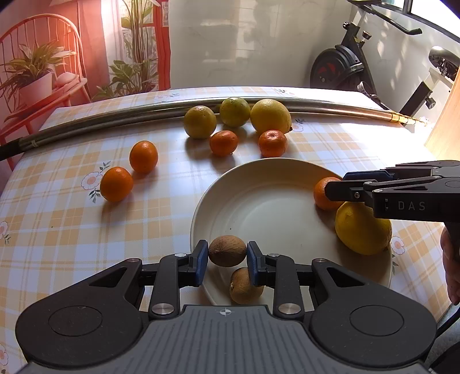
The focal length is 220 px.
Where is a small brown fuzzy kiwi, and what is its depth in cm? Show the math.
Pixel: (227, 249)
Edge pixels: (227, 235), (227, 266)
Apparent span = 266 - 235 = 31 px
Physical span ≈ 2.2 cm
Distance = focal length × physical span / apparent span = 220 × 2.2 / 31 = 15.6 cm
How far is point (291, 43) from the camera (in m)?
1.18
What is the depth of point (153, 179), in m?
0.24
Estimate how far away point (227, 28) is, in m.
1.04
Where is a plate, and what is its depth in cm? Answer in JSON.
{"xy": [262, 200], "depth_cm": 22.5}
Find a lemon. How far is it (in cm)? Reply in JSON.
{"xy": [366, 234], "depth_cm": 15.7}
